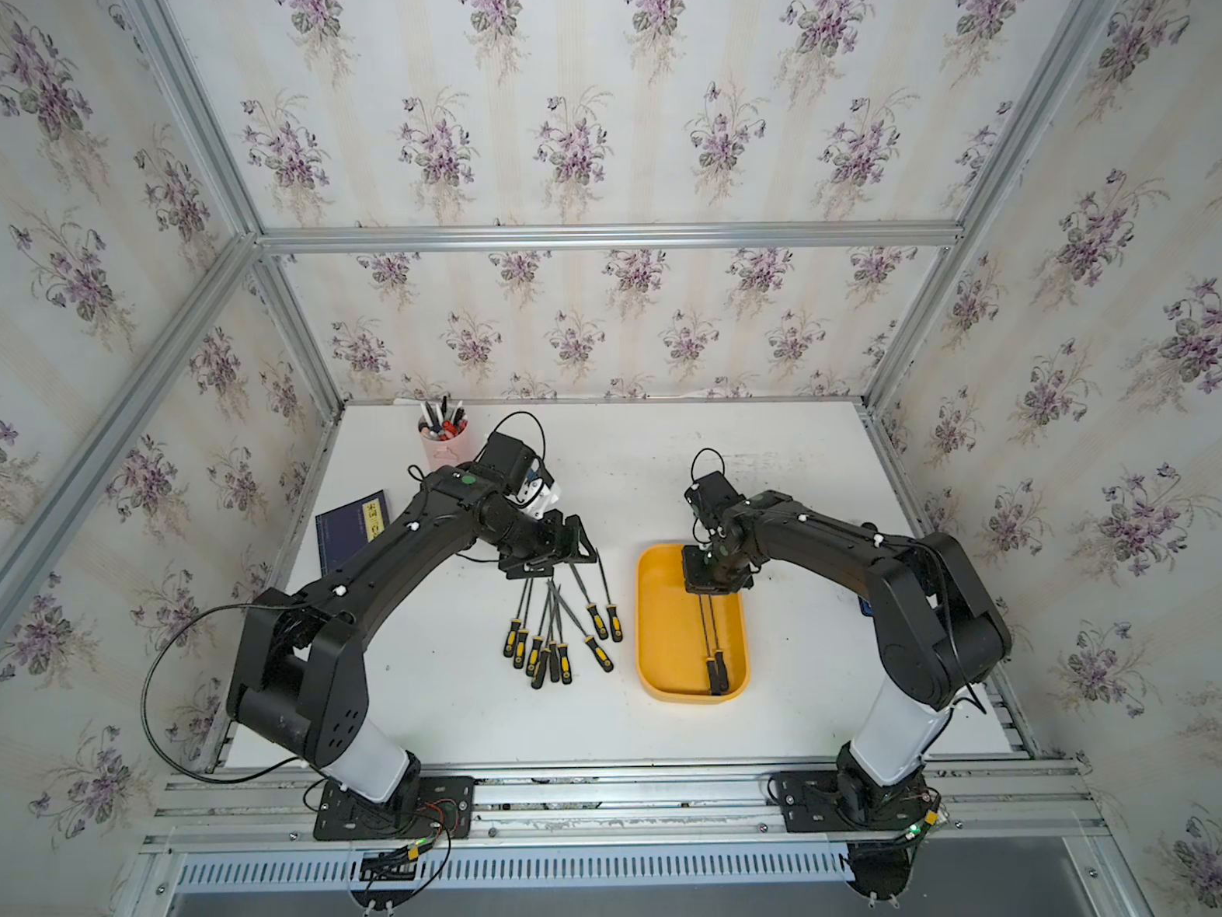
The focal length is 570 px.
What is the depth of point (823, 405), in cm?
124.8
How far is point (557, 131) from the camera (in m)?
0.871
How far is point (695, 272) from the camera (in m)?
1.055
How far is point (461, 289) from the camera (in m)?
1.071
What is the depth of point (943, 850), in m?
0.719
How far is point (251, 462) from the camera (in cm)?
97.9
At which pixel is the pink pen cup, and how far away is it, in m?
(440, 455), 1.038 m
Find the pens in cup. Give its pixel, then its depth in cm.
(436, 423), 106.3 cm
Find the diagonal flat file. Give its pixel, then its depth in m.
(601, 656), 0.872 m
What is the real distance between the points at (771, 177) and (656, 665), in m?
0.798
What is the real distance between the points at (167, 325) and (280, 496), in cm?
39.4
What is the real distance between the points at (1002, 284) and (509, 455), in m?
0.847
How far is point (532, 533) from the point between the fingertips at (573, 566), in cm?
11.8
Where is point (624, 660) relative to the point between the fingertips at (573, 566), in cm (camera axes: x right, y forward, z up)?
7.6, 5.5, -15.4
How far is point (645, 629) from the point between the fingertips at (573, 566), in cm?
18.2
